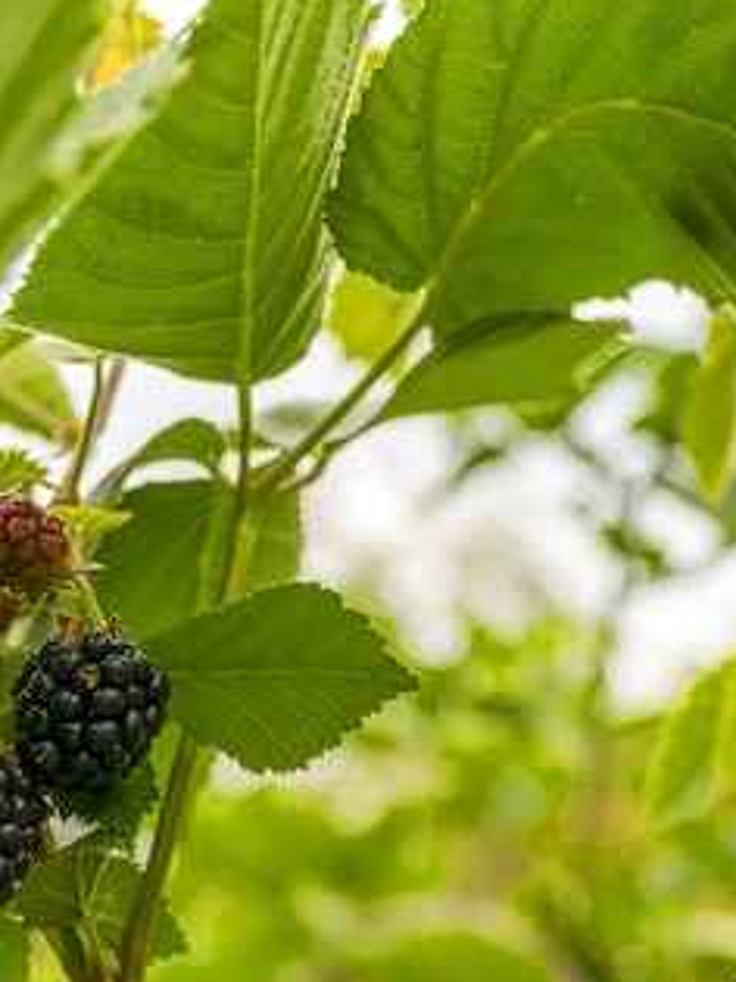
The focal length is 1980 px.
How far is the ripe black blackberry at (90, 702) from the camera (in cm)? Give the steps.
Endpoints: (90, 629), (90, 796)
Real size ~ 3.0 cm
Size in pixels = 796 - 629 = 167 px
Depth = focal length * real size / size in pixels = 1980 * 3.0 / 167 = 35.6 cm
